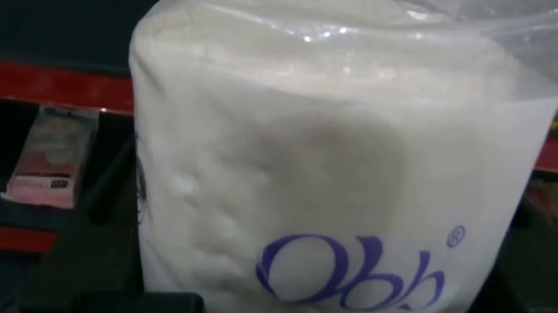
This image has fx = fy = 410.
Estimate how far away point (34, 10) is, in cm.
43.7
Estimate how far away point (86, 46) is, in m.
0.409
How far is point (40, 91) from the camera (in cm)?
39.6
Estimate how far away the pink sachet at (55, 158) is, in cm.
78.0
